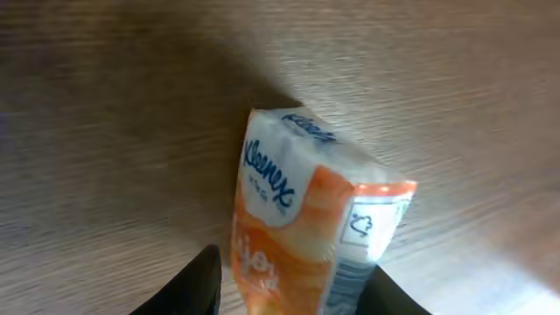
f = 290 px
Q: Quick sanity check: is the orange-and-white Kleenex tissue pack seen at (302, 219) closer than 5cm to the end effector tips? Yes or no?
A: yes
